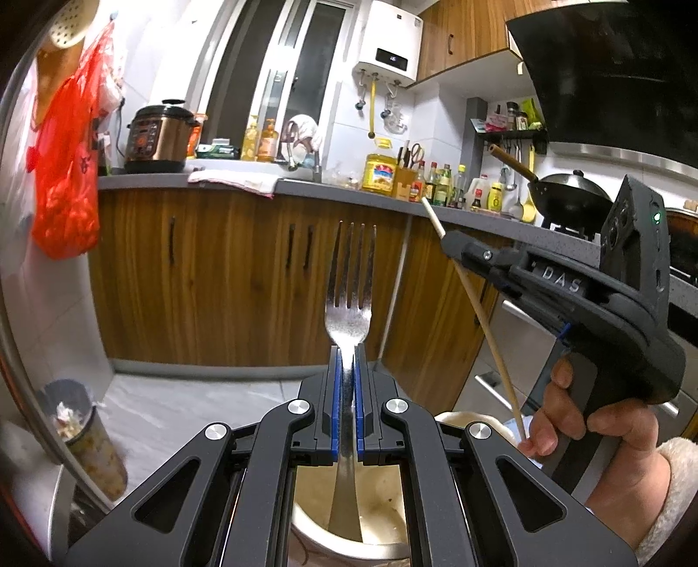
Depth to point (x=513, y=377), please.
54 cm
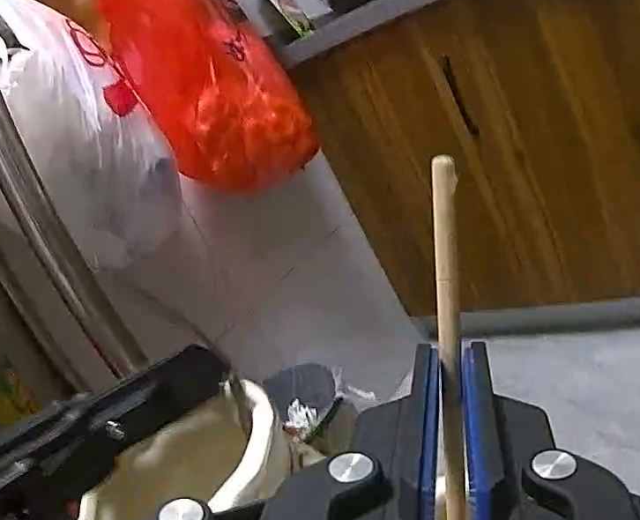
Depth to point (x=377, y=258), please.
127 cm
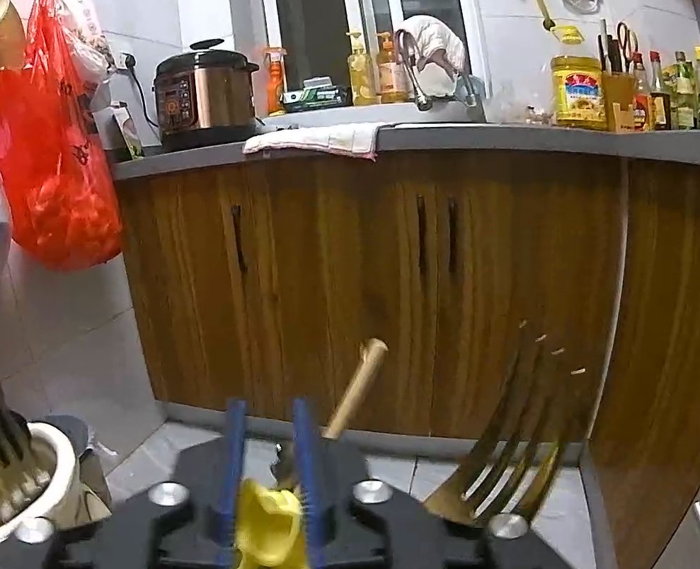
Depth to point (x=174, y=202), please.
96 cm
